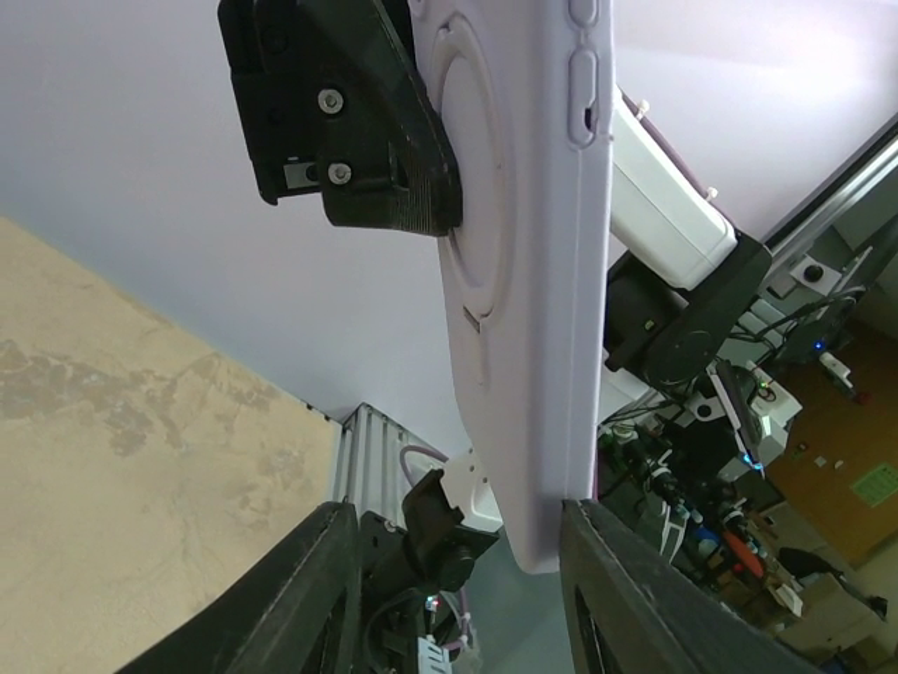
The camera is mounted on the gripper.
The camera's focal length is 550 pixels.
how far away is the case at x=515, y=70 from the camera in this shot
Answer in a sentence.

I'd estimate 7 centimetres.

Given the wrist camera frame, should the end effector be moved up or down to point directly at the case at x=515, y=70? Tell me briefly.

Up from the camera's view.

